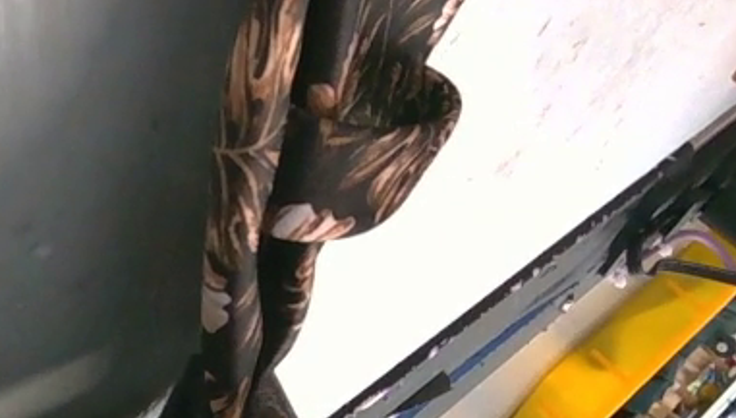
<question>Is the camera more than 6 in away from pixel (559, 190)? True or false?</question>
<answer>True</answer>
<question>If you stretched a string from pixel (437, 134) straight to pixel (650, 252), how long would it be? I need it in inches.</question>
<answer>Best guess: 16.0 in.</answer>
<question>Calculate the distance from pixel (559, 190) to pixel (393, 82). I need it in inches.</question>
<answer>I get 8.2 in.</answer>
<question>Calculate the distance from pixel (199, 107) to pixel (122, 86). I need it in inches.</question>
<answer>~0.6 in</answer>
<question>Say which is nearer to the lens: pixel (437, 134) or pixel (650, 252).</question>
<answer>Pixel (437, 134) is nearer.</answer>
